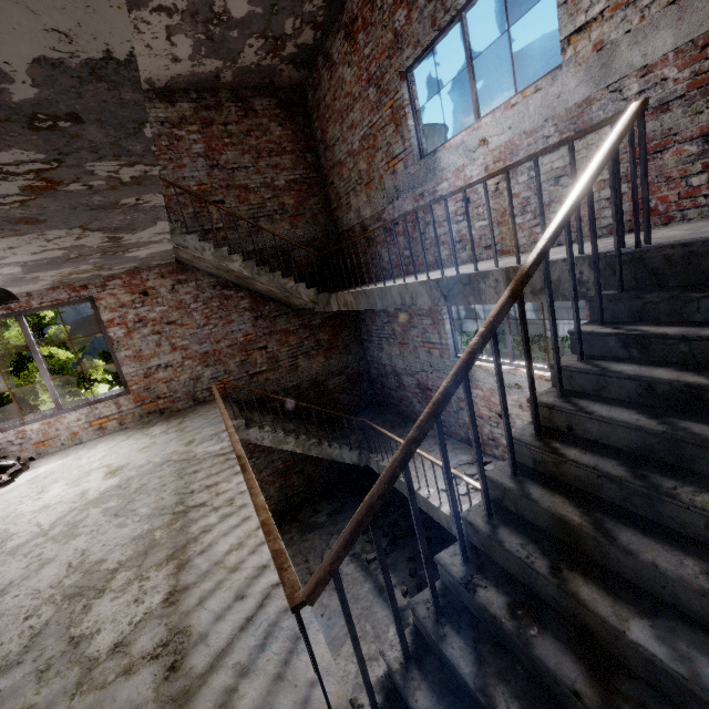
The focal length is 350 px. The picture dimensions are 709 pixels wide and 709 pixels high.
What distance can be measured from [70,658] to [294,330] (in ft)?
23.8

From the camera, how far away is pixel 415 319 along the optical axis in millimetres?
7363

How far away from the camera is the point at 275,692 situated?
191cm

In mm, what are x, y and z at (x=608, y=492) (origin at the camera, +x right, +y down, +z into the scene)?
(1083, 588, 1511)

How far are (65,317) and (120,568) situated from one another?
86.7 m

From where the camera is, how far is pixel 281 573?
5.32ft

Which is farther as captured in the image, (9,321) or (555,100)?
(9,321)

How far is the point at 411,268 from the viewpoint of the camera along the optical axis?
6.97 m

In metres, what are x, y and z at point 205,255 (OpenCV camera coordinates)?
(-2.49, -1.66, 5.93)

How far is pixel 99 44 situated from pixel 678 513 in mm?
2940

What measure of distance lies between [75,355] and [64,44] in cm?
2557

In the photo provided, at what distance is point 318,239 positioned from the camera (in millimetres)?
9203

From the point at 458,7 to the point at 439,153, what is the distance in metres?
1.64

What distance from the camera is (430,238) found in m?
6.23

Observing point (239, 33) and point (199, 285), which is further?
point (199, 285)

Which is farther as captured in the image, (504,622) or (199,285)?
(199,285)

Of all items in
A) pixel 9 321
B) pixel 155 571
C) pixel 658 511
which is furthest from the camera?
pixel 9 321

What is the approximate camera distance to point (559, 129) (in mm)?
3852

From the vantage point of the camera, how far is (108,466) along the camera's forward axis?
5789 millimetres

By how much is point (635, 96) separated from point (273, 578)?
5.15 metres

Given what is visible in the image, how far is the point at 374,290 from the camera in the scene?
206 inches

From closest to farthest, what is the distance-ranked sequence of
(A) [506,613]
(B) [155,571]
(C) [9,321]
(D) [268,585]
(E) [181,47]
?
1. (A) [506,613]
2. (D) [268,585]
3. (B) [155,571]
4. (E) [181,47]
5. (C) [9,321]

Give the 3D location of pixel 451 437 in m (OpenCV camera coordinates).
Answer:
(2.05, 1.75, 7.50)
